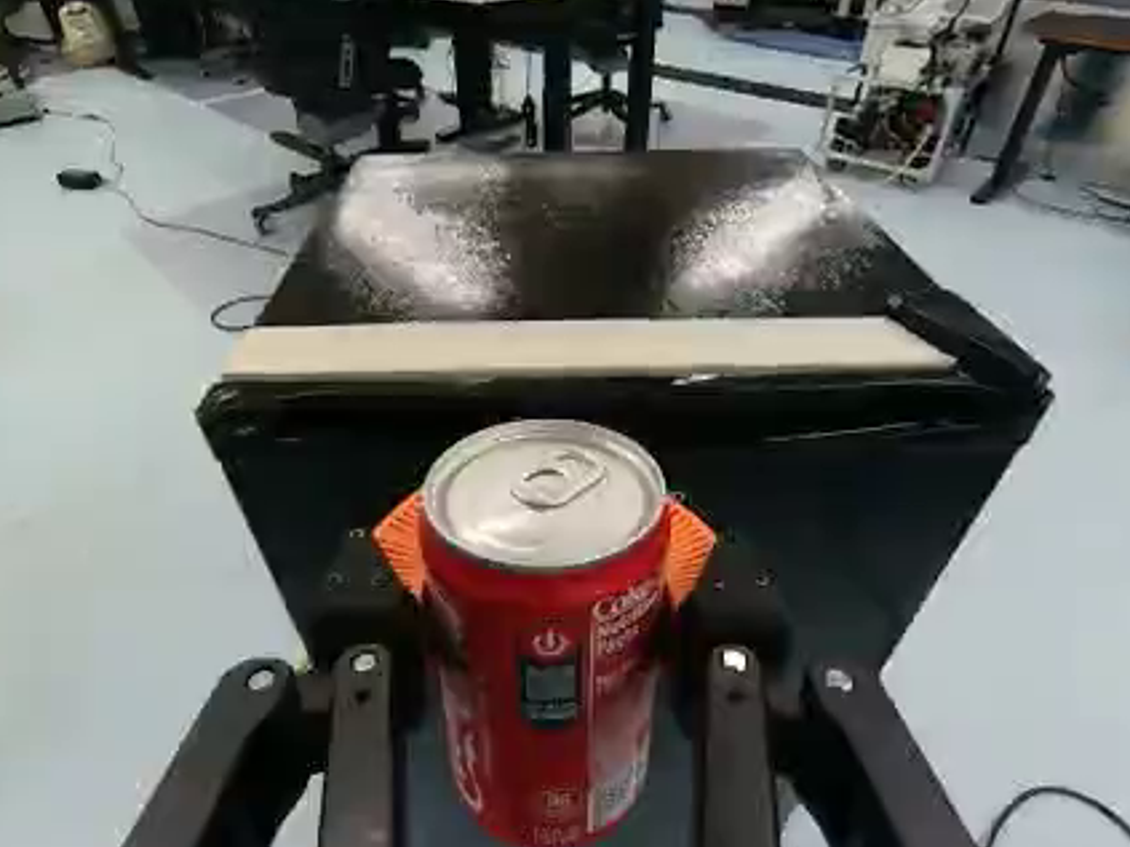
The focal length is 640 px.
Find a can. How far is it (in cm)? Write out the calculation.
Position in the image: (540, 511)
Endpoints: (442, 635), (653, 635)
Size in pixels = 653 - 442 = 211 px
Physical size ≈ 4.8 cm
Depth = focal length * physical size / size in pixels = 640 * 4.8 / 211 = 14.6 cm
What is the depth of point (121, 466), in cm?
144.9
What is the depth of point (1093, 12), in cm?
255.7
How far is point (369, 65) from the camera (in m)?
2.061
